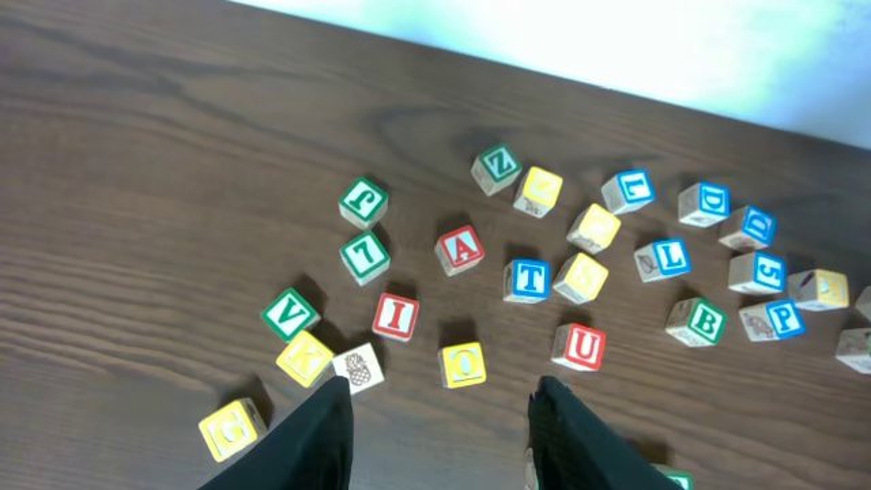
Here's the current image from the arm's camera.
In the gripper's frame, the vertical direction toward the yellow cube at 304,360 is down.
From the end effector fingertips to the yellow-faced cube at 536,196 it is 12 in.
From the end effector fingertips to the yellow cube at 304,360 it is 10 in.
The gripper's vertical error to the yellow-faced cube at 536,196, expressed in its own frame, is 2 in down.
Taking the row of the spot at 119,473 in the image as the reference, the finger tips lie above it.
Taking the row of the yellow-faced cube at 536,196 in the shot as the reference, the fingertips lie below it.
